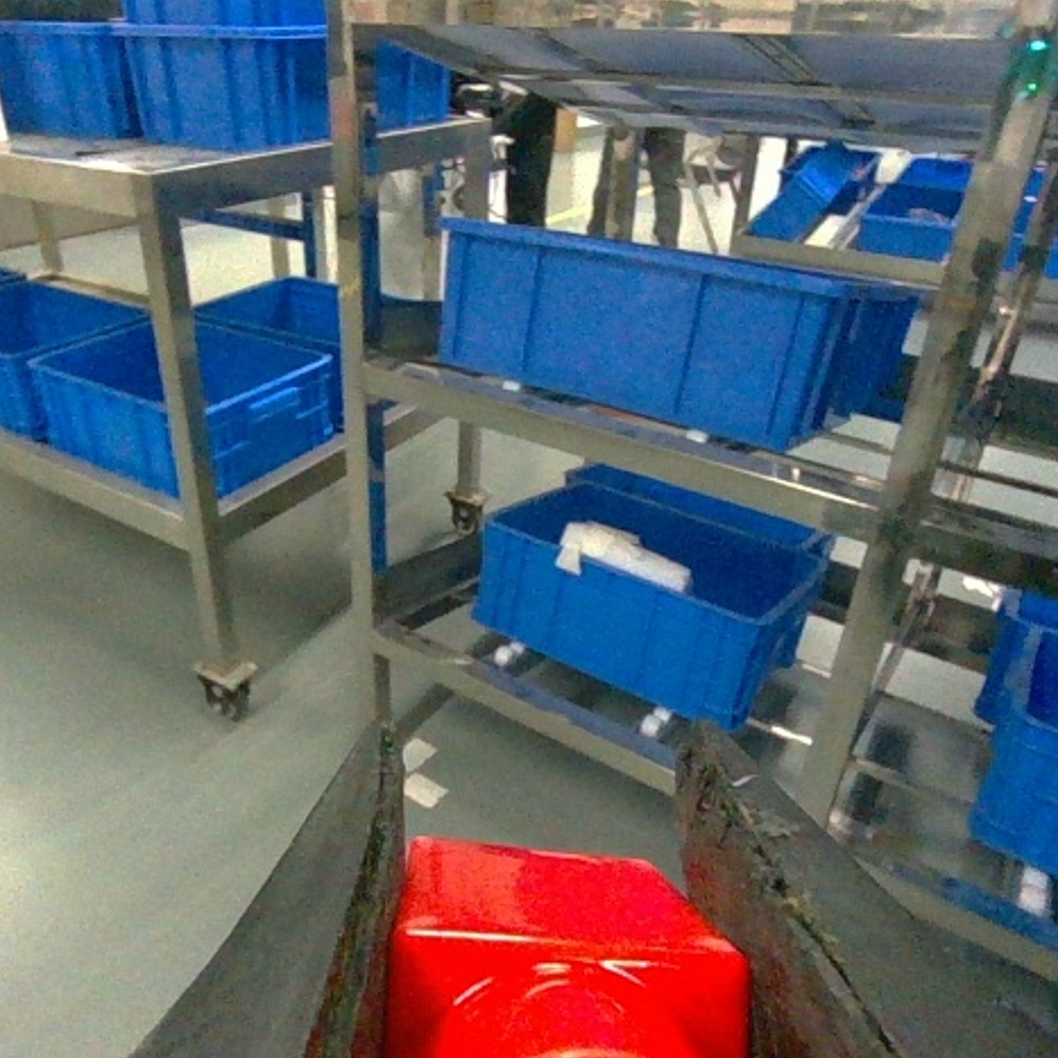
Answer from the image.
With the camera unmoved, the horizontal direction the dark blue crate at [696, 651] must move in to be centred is left.
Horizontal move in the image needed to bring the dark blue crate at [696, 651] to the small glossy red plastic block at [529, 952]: left.
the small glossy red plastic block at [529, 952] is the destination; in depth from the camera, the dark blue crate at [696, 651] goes closer
